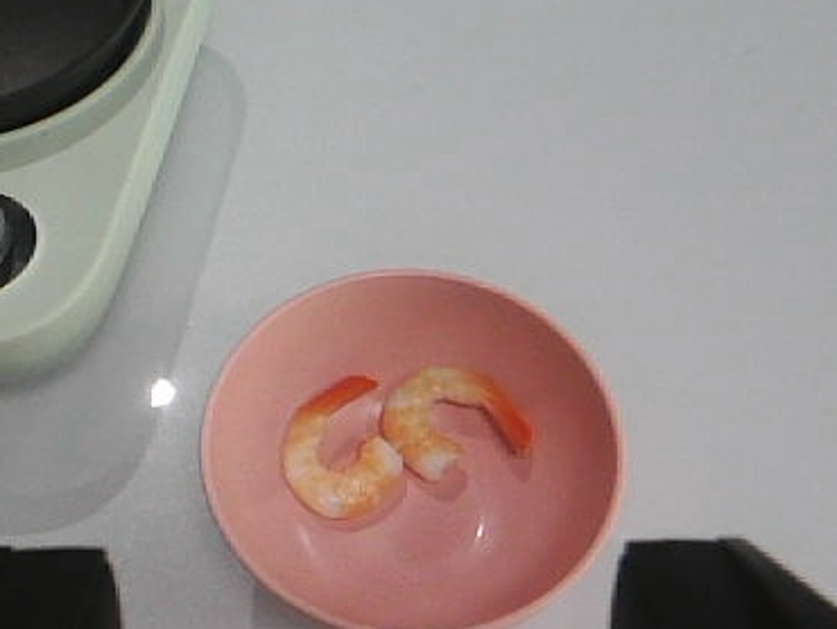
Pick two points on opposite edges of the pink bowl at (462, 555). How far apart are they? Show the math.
True size ≈ 13.2 cm
Edge pixels: (226, 364), (597, 549)
Size in pixels = √((597 - 226)² + (549 - 364)²) = 415 px
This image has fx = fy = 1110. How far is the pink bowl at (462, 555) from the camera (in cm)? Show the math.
Depth = focal length × true size / size in pixels = 1110 × 13.2 / 415 = 35.3 cm
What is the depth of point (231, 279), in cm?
46.7
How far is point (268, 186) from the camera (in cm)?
49.7
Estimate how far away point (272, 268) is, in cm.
47.0
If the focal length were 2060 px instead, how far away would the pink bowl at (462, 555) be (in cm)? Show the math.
Depth = focal length × true size / size in pixels = 2060 × 13.2 / 415 = 65.5 cm
